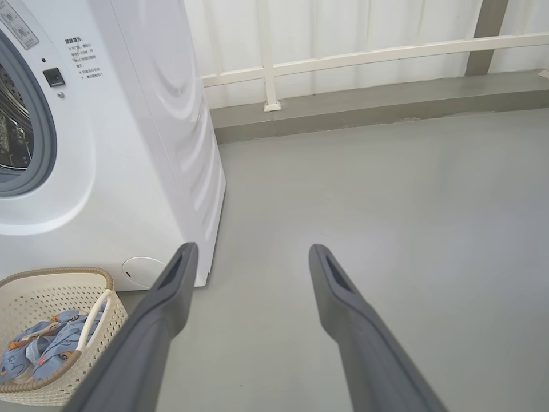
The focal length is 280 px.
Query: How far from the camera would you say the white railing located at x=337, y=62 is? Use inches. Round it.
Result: The white railing located at x=337, y=62 sits about 48 in away.
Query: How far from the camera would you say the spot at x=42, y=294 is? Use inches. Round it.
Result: The spot at x=42, y=294 sits about 21 in away.
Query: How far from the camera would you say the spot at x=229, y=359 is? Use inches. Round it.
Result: The spot at x=229, y=359 sits about 19 in away.
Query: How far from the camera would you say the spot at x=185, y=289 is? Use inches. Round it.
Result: The spot at x=185, y=289 sits about 3 in away.
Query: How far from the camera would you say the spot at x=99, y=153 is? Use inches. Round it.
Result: The spot at x=99, y=153 sits about 16 in away.
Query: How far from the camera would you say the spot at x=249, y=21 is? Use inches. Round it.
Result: The spot at x=249, y=21 sits about 48 in away.
